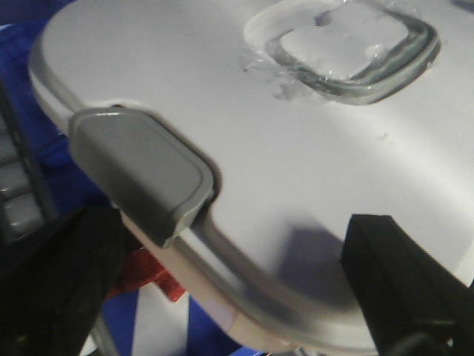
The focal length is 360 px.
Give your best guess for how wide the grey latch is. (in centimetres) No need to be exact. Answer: 3 centimeters.
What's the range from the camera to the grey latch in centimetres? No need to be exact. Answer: 13 centimeters.
